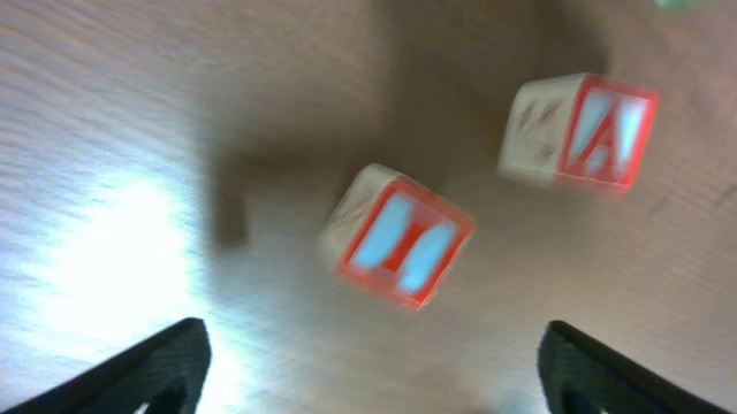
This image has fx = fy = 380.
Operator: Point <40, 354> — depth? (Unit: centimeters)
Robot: ~11.4 cm.
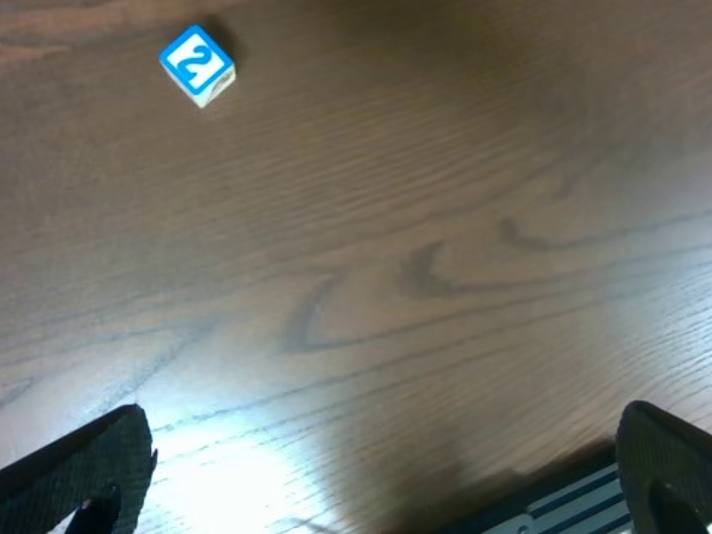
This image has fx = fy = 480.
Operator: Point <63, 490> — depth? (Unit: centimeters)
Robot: ~7.4 cm.
